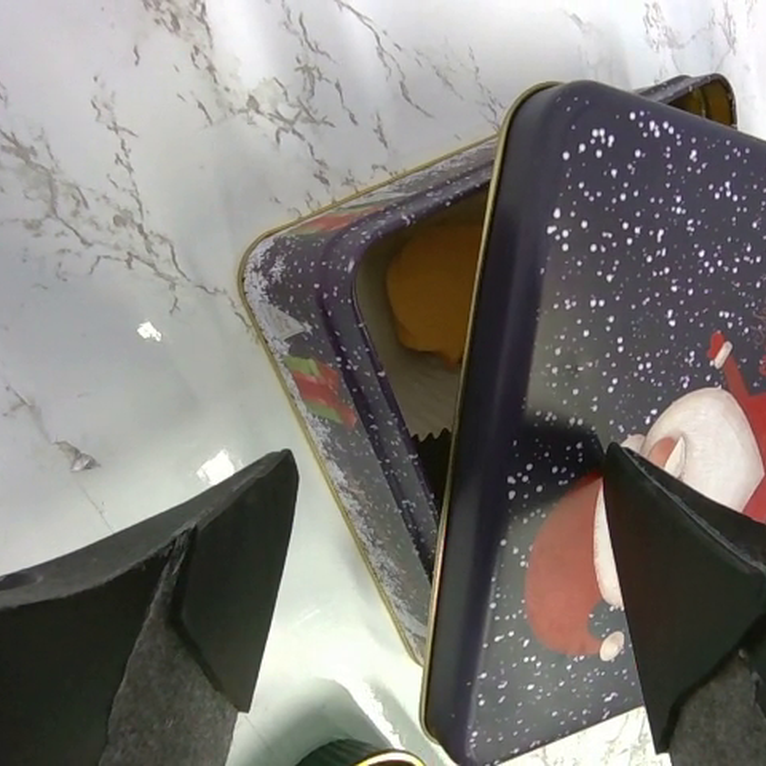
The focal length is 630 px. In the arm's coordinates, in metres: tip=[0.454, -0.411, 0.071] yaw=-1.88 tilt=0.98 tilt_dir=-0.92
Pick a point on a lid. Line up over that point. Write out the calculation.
Lid: at (683, 272)
Spot straight below the gripper: (445, 463)
Error right in the picture ≈ 0.054 m
Error up in the picture ≈ 0.045 m
Picture right, in the arm's axes = (cos(yaw), sin(yaw)) = (cos(-1.88), sin(-1.88)) = (-0.304, -0.953)
Picture up, in the arm's axes = (-sin(yaw), cos(yaw)) = (0.953, -0.304)
Move = error right * picture right + error up * picture up = 0.054 * (-0.304, -0.953) + 0.045 * (0.953, -0.304) = (0.026, -0.065) m
Goal = tip + move = (0.454, -0.411) + (0.026, -0.065) = (0.480, -0.476) m
Length of the move = sqrt(0.026^2 + (-0.065)^2) = 0.070 m
Already lined up (within 0.02 m)? 0.070 >= 0.02, so no
